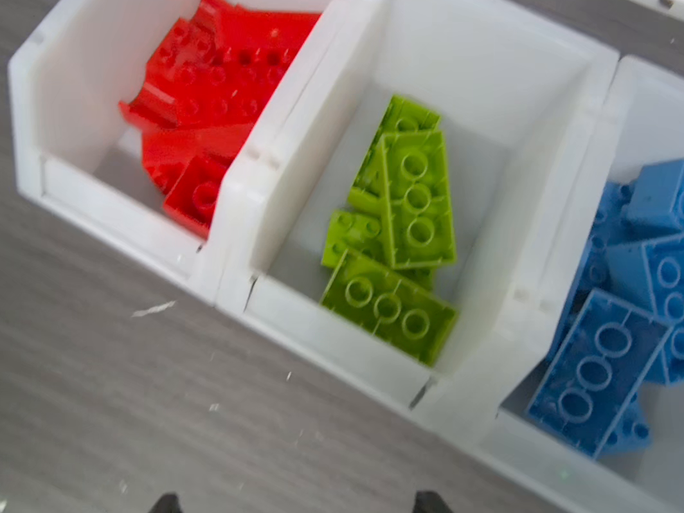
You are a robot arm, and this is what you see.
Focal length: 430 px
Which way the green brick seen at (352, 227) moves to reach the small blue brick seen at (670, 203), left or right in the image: right.
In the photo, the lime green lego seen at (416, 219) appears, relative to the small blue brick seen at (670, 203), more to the left.
